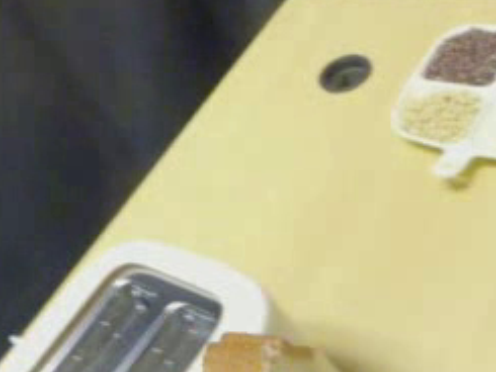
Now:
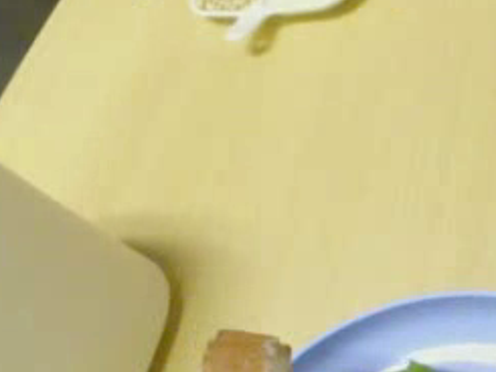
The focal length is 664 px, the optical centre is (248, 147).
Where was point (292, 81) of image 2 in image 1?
[488, 225]
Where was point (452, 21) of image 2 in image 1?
out of view
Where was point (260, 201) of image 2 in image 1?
[448, 337]
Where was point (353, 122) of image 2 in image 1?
out of view
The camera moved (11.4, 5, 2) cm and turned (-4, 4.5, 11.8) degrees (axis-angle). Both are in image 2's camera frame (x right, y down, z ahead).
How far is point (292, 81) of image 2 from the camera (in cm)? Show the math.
Match in image 1: (488, 225)
Lens distortion: too large to triangulate
Estimated depth ~ 45.2 cm
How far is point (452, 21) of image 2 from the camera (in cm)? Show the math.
Match in image 1: out of view, so can't triangulate
Estimated depth ~ 41.2 cm
